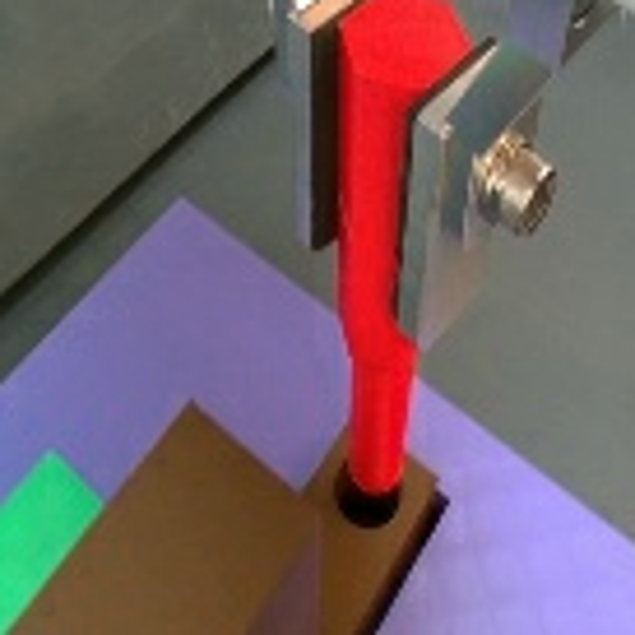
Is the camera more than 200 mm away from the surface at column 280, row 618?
No.
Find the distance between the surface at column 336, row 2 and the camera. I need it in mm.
132 mm.
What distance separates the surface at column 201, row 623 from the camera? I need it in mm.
111 mm.
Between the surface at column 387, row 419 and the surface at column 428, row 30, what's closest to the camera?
The surface at column 428, row 30.
